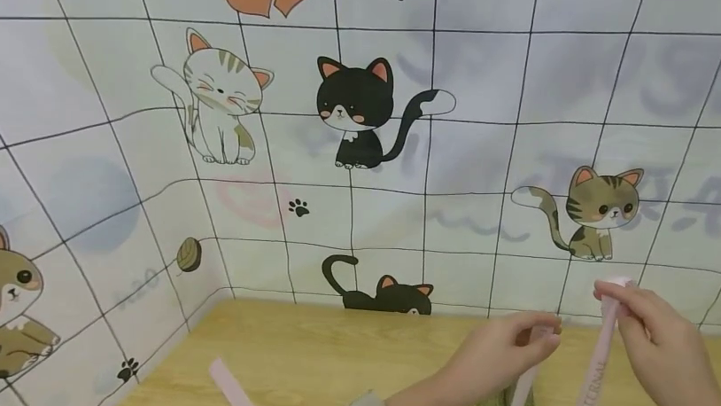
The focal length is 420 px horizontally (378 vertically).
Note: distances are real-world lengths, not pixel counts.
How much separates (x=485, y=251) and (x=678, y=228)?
11.49 inches

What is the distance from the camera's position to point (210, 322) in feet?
2.47

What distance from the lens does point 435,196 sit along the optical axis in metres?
0.64

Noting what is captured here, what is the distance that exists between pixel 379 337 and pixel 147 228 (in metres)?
0.39

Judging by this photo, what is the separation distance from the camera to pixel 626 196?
0.57 m

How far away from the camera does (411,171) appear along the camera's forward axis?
0.63m

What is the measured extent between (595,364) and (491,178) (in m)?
0.33

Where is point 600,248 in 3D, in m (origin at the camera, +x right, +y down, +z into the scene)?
(0.376, 0.077, 0.609)

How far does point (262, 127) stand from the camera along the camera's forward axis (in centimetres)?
64.0

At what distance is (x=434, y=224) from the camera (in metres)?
0.66

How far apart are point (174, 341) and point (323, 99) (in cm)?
48.1

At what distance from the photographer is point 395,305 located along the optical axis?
745 millimetres

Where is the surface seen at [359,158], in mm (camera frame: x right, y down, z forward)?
(1, -72, 640)

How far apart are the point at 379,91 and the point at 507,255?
33.9 centimetres

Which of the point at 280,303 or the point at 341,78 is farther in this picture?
the point at 280,303

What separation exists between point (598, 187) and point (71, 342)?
2.350 feet

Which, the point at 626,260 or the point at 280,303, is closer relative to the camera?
the point at 626,260

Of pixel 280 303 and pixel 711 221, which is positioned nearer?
pixel 711 221

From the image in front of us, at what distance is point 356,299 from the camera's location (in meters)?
0.76

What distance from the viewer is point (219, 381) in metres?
0.62

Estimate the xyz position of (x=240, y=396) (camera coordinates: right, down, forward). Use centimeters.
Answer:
(-16.4, 29.5, 58.1)
